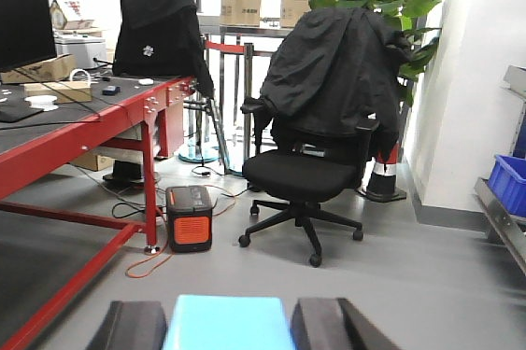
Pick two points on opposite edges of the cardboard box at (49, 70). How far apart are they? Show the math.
Actual size ≈ 30.7 cm
Endpoints: (8, 83), (75, 63)
Apparent size = √((75 - 8)² + (83 - 63)²) = 70 px
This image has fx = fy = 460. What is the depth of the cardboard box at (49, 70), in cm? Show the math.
Depth = focal length · actual size / apparent size = 460 · 30.7 / 70 = 201.7 cm
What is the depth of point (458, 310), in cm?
191.1
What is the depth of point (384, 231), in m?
2.52
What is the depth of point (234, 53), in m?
3.05
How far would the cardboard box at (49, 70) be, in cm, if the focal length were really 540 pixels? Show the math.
Depth = focal length · actual size / apparent size = 540 · 30.7 / 70 = 236.8 cm
